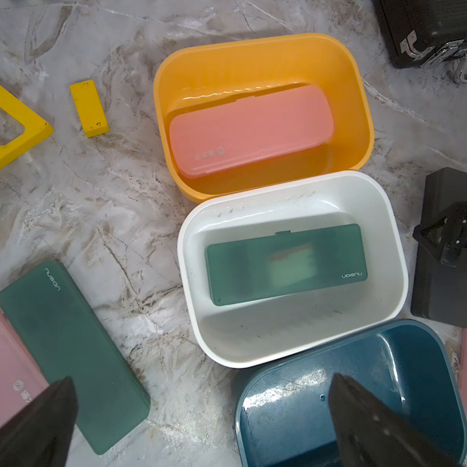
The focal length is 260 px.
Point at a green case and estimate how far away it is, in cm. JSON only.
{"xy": [44, 305], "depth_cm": 28.4}
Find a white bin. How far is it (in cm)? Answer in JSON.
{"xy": [252, 333], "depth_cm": 32.0}
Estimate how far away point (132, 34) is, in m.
0.352
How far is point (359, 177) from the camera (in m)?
0.292
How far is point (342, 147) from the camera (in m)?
0.339
